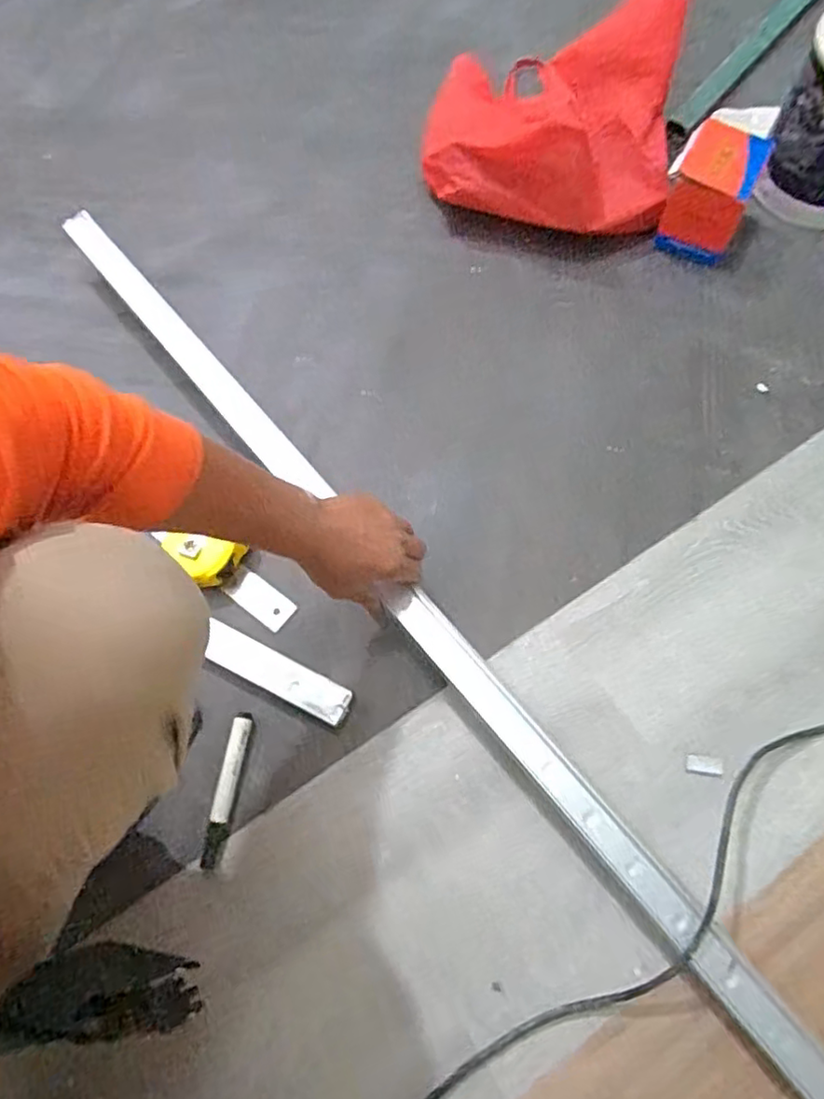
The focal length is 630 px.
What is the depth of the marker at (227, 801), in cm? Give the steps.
Edges: (244, 713), (208, 871)
True size parallel to the image plane: about 15.8 cm
Size in the image = sqrt((244 - 208)^2 + (871 - 713)^2) = 162 px
Depth = focal length * true size / size in the image = 630 * 15.8 / 162 = 61.4 cm
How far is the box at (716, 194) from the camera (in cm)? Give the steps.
Edges: (743, 109), (679, 256)
True size parallel to the image plane: about 21.3 cm
Size in the image = sqrt((743 - 679)^2 + (256 - 109)^2) = 160 px
Depth = focal length * true size / size in the image = 630 * 21.3 / 160 = 83.9 cm
